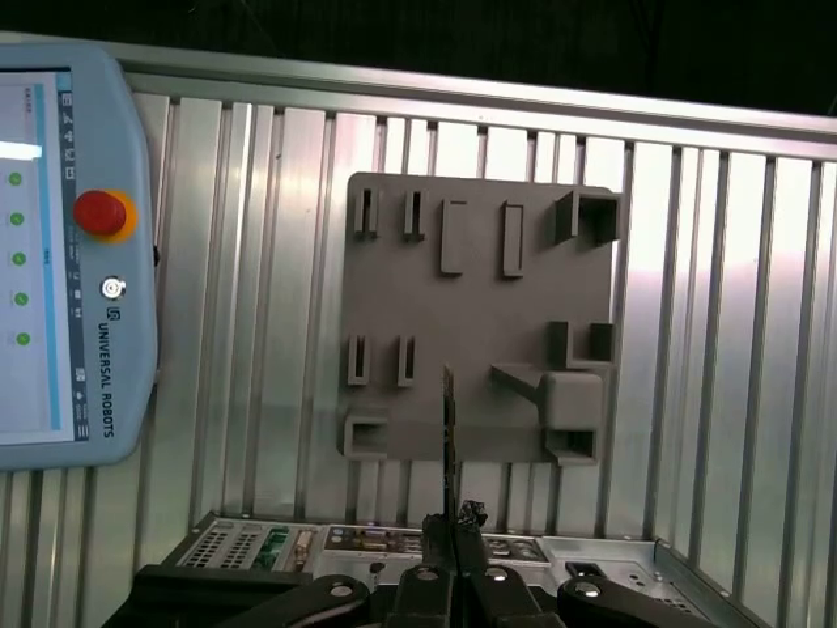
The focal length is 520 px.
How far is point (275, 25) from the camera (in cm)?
118.9
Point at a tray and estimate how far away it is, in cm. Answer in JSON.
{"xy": [484, 314], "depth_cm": 39.7}
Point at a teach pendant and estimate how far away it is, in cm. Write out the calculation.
Location: (79, 262)
Endpoints: (79, 42), (79, 466)
Span in pixels = 466 - 42 = 424 px
Real span ≈ 29.2 cm
Distance from the camera = focal length × real span / span in pixels = 520 × 29.2 / 424 = 35.8 cm
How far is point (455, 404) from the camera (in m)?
0.396
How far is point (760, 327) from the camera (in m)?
0.415
